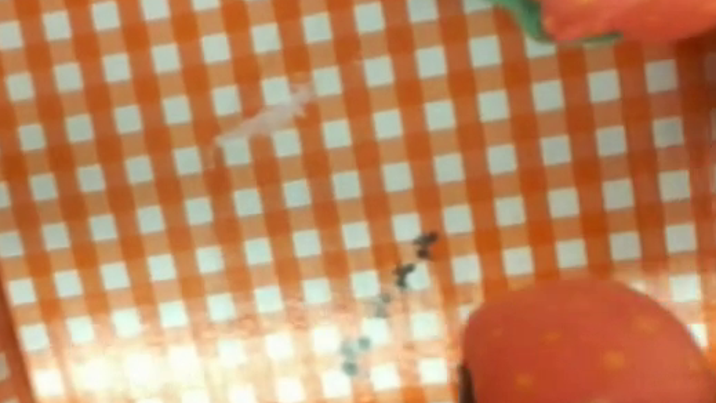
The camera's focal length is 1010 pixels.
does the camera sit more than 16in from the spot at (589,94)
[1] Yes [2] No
2
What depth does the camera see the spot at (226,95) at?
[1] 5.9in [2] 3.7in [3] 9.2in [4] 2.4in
3
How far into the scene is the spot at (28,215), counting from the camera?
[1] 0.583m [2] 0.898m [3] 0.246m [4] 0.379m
3
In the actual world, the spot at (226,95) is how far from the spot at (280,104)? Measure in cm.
1.3cm
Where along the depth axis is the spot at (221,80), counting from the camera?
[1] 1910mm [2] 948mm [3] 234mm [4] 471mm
3
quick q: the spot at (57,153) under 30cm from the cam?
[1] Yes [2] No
1
